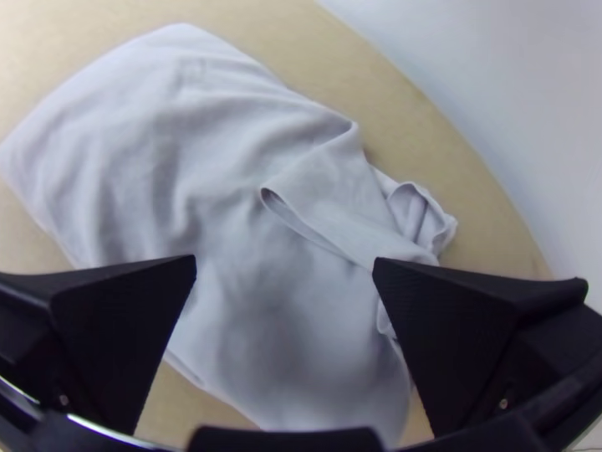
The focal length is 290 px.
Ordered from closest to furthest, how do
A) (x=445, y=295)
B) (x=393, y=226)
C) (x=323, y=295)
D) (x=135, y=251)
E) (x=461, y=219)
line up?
(x=445, y=295)
(x=135, y=251)
(x=323, y=295)
(x=393, y=226)
(x=461, y=219)

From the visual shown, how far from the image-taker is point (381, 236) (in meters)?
0.176

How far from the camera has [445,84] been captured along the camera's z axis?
0.319 metres

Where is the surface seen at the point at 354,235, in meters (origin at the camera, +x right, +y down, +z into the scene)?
(0.033, 0.006, 0.172)

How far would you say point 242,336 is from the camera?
15.4 cm

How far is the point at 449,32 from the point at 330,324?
1.163 feet

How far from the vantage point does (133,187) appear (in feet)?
0.496

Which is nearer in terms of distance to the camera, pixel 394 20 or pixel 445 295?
pixel 445 295

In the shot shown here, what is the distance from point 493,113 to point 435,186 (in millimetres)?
163

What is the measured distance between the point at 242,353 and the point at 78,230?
0.124 meters

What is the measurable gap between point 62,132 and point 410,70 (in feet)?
1.335

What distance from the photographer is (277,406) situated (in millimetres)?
152

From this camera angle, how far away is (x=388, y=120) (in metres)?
0.276

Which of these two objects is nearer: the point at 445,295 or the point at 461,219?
the point at 445,295

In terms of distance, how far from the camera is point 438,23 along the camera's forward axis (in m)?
0.263

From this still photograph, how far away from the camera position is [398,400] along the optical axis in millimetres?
179

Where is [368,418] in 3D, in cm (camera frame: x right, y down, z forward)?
(4.8, 13.7, 16.5)

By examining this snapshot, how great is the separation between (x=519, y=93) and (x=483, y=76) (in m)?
0.054

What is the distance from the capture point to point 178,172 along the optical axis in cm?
15.5

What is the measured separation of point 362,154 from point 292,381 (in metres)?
0.161

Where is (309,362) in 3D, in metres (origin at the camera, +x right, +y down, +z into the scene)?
(0.006, 0.086, 0.165)

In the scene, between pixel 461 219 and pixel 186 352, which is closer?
pixel 186 352

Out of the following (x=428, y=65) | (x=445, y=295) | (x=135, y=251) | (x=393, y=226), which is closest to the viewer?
(x=445, y=295)
